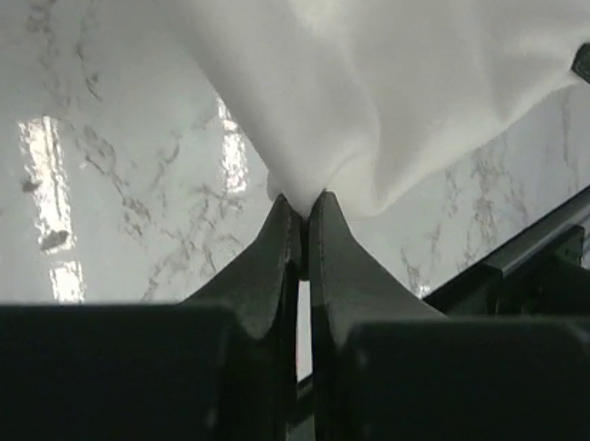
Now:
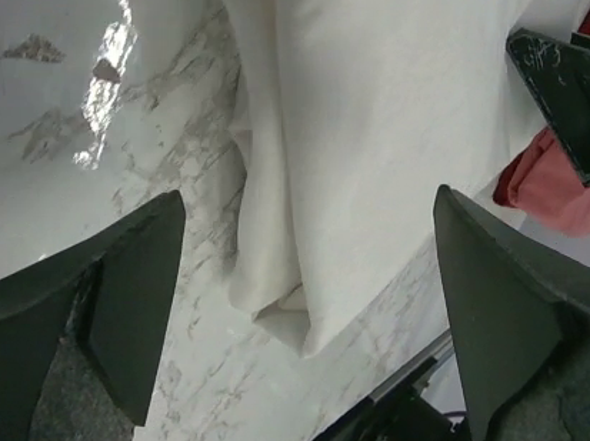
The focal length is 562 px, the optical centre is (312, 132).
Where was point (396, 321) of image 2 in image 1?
[470, 155]
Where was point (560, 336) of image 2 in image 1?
on the gripper
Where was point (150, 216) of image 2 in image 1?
on the gripper
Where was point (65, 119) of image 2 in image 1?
out of view
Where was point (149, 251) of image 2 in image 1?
on the gripper
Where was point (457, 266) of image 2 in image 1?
on the gripper
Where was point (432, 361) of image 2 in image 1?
[572, 226]
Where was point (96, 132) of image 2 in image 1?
out of view
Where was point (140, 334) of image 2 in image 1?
on the gripper
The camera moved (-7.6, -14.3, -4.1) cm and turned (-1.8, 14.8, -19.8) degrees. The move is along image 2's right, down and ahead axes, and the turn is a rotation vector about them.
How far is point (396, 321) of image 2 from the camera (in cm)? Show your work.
Match in image 1: (470, 155)
Lens distortion: small
Corrected for the turn = (470, 155) rotated by (1.8, -14.8, 19.8) degrees = (310, 163)
Shift in y = 163 − 321 = -158 px
Pixels from centre = 163 − 132 = 31 px
Depth = (focal length × move down − pixels from centre × move ahead) / shift = (562 × (-14.3) − 31 × (-4.1)) / (-158) = (-8036.6 − (-127.1)) / (-158) = -7909.5 / (-158) = 50.1 cm
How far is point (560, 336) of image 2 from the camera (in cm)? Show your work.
Match in image 1: it moves with the camera, so can't triangulate
Depth by eye ≈ 7.3 cm
